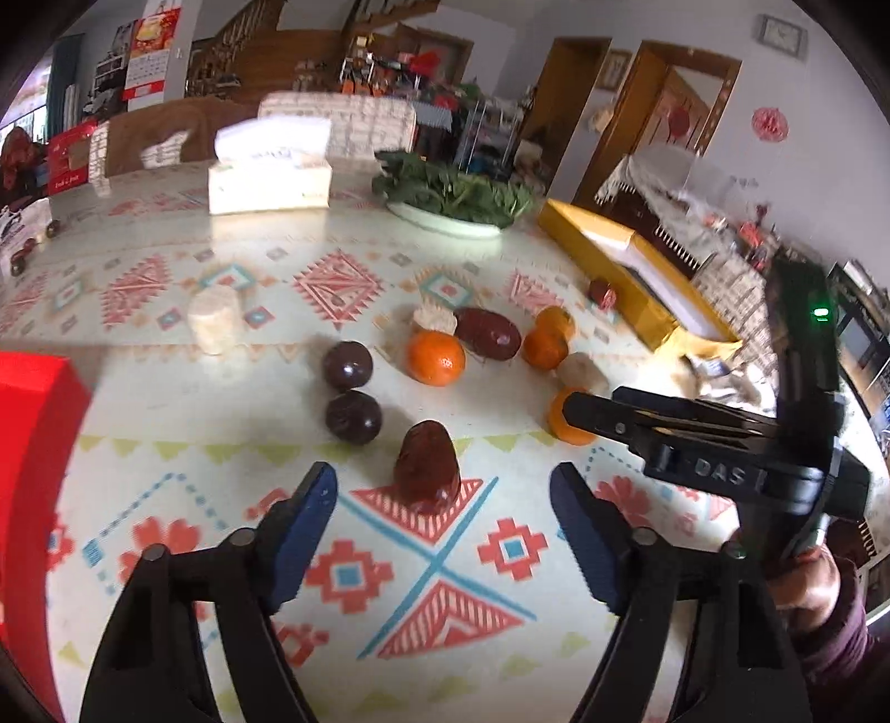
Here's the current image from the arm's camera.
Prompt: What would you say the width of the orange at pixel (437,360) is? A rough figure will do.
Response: 33 millimetres

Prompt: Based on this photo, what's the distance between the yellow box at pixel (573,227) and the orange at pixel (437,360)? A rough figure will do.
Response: 353 millimetres

